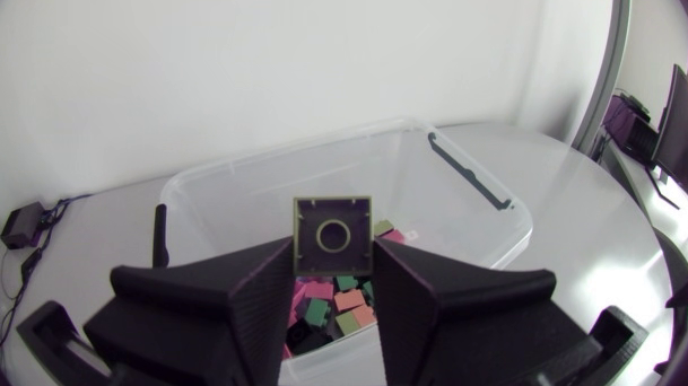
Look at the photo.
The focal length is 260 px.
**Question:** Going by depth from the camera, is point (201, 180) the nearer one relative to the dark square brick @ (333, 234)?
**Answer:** no

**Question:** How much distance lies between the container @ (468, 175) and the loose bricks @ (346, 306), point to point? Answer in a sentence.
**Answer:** The straight-line distance between the container @ (468, 175) and the loose bricks @ (346, 306) is 0.190 m.

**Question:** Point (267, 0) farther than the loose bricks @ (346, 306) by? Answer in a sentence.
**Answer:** The offset in depth of point (267, 0) relative to the loose bricks @ (346, 306) is 0.050 m.

